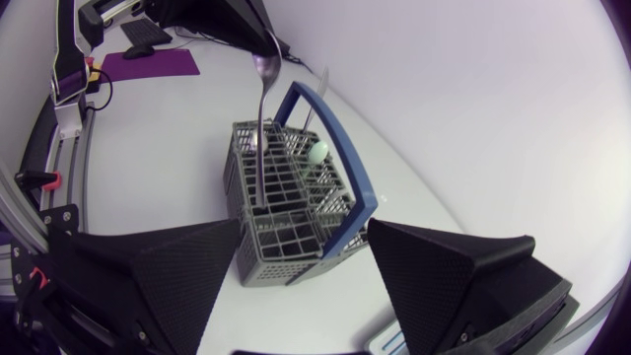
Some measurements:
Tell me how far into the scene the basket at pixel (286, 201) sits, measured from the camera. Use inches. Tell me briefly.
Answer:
Somewhere near 10.0 inches.
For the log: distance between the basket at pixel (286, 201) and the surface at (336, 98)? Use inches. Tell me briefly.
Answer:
It comes to 29.4 inches.
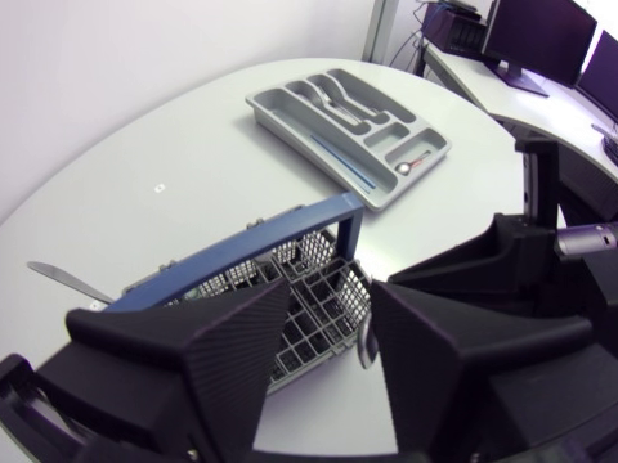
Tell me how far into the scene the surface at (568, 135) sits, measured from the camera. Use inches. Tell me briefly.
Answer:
Somewhere near 30.3 inches.
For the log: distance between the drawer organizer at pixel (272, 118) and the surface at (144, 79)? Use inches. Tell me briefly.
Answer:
It comes to 14.3 inches.
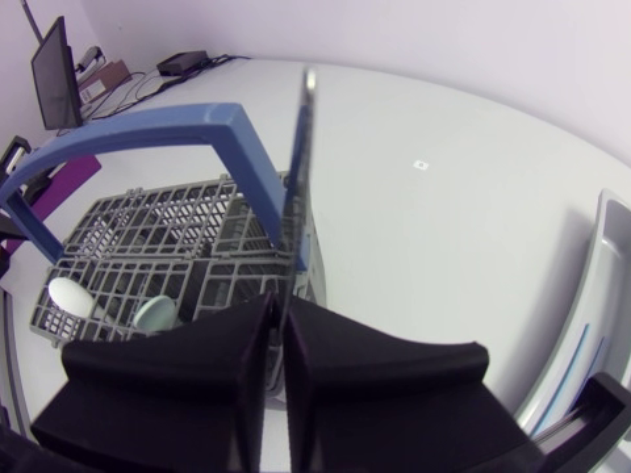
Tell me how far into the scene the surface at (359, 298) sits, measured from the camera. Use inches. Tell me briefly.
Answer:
Somewhere near 10.6 inches.
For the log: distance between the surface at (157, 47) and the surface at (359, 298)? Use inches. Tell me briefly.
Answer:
It comes to 62.2 inches.
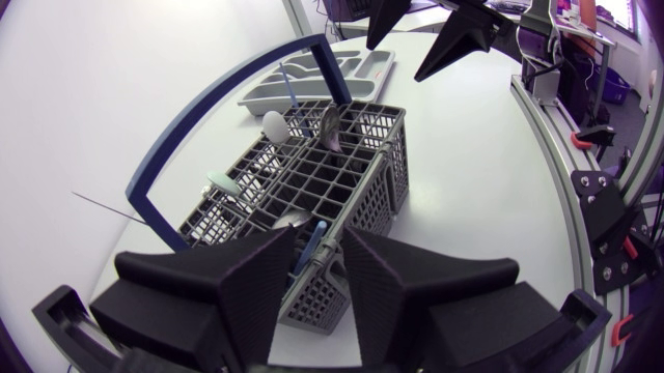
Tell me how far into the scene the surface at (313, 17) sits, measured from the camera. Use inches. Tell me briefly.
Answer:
Somewhere near 50.6 inches.
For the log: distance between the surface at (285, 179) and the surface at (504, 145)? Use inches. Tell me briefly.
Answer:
It comes to 12.9 inches.
